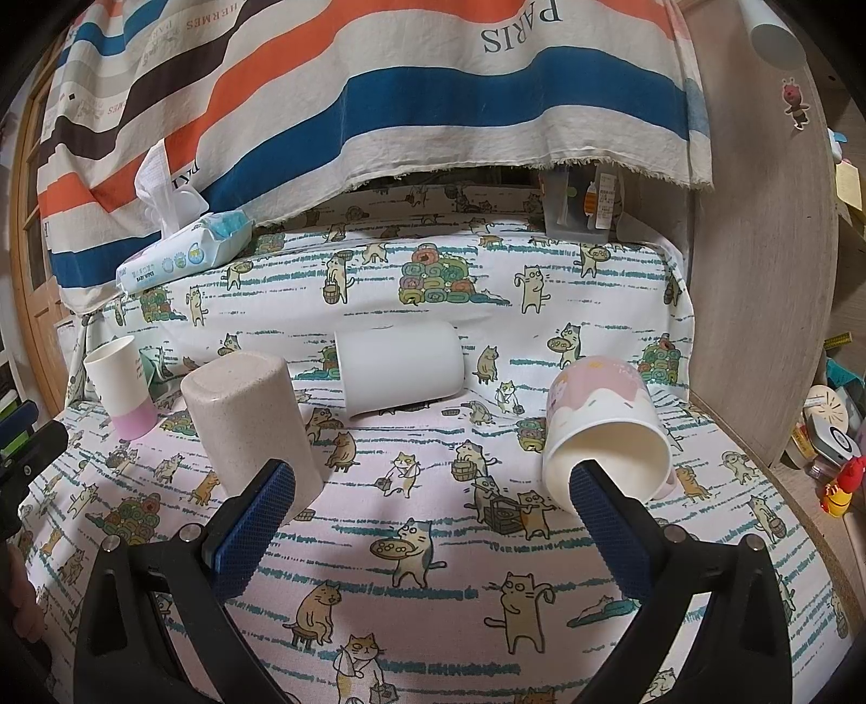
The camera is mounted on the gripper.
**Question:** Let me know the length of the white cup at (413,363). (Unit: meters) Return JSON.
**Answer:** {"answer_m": 0.108}

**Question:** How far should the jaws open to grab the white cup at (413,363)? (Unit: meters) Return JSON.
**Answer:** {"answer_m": 0.070}

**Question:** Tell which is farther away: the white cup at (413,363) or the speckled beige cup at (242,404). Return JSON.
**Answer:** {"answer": "white cup"}

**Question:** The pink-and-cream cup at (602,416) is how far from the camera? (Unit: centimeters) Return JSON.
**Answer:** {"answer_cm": 16.0}

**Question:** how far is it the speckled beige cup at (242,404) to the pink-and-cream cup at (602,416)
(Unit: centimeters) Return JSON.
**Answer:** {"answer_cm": 19.3}

